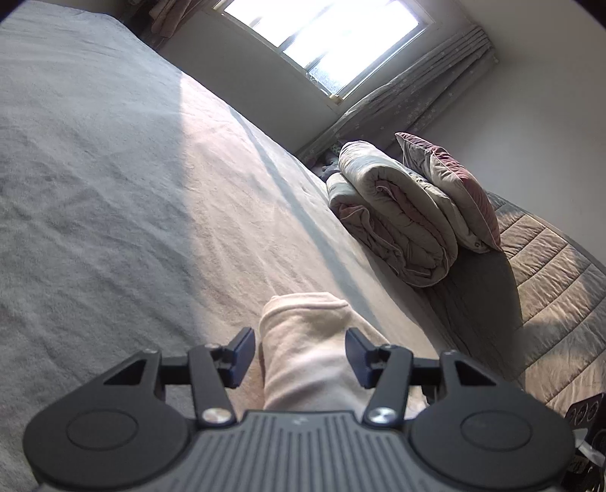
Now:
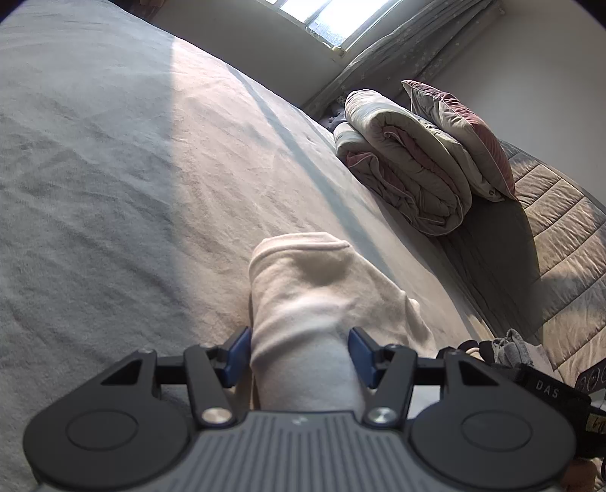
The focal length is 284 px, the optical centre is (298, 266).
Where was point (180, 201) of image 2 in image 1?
[196, 254]
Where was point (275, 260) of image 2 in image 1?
[287, 318]
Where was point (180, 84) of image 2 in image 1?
[189, 128]
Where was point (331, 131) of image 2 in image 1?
[324, 180]
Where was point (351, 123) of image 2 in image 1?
[345, 174]
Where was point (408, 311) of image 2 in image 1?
hidden
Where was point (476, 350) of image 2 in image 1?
hidden
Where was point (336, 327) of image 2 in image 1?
[340, 375]
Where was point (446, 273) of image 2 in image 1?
[431, 323]
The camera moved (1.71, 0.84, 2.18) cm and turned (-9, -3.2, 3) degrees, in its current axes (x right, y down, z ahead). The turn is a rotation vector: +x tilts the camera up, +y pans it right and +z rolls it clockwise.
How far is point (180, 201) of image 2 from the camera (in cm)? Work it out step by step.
In image 1: (196, 254)
Lens distortion: too large to triangulate
Estimated depth ≈ 19.5 cm
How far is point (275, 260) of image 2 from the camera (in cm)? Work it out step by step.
In image 1: (287, 318)
Lens distortion: small
With the camera's turn undone = (287, 318) rotated by (9, 3.2, -3) degrees = (304, 273)
Parallax in x = 304 - 275 = 29 px
Pixels from centre = 304 - 298 = 6 px
Depth = (focal length × move right - pixels from centre × move ahead) / parallax = (284 × 1.71 - 6 × 2.18) / 29 = (485.64 - 13.08) / 29 = 472.56 / 29 = 16.3 cm
